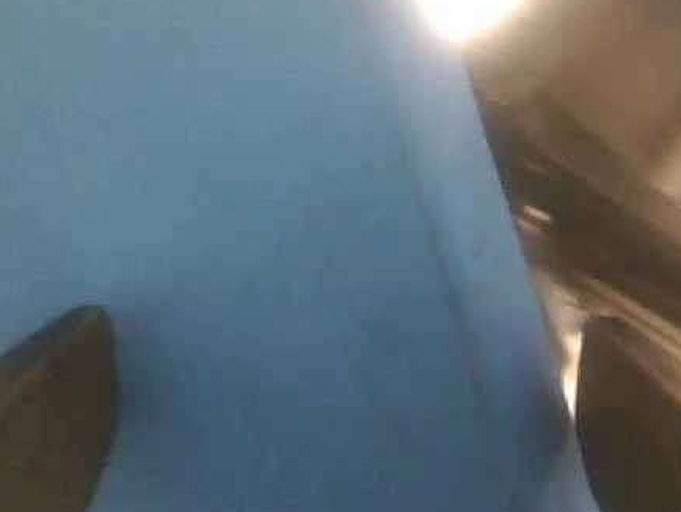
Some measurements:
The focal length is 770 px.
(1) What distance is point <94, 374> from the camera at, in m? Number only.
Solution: 0.112
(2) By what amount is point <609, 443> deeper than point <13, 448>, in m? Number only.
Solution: 0.023
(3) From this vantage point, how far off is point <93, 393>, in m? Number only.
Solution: 0.112
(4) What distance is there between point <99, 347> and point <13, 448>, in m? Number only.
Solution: 0.024
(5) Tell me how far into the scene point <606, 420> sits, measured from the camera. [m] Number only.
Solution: 0.114
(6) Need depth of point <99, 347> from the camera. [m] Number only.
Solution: 0.112
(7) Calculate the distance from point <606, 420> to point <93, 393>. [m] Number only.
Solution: 0.073
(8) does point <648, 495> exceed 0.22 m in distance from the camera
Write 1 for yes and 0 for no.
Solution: 0
